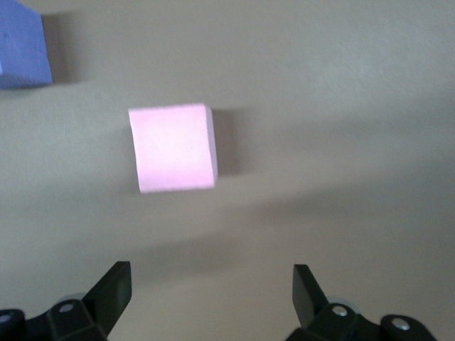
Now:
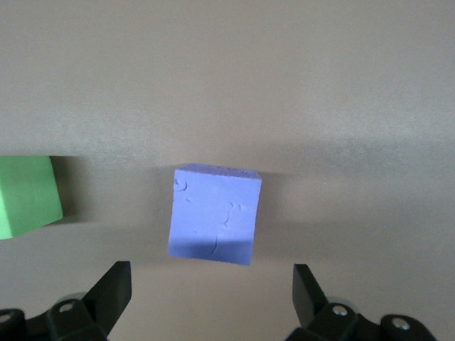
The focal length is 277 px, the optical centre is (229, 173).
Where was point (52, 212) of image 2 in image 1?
out of view
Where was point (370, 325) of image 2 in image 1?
on the gripper
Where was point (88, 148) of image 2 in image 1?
out of view
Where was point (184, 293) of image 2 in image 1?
[14, 150]
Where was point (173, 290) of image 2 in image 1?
[4, 150]
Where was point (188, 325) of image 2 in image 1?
[27, 181]
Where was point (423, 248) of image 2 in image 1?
[223, 54]
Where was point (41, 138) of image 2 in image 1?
out of view
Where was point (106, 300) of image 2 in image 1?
on the gripper
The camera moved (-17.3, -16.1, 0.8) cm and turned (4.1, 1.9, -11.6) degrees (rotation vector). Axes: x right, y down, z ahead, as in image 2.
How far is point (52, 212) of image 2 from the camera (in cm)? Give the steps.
Same point in image 1: out of view, so can't triangulate
Estimated depth ≈ 23.8 cm
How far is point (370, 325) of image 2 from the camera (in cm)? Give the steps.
Same point in image 1: it moves with the camera, so can't triangulate
Estimated depth ≈ 10.4 cm
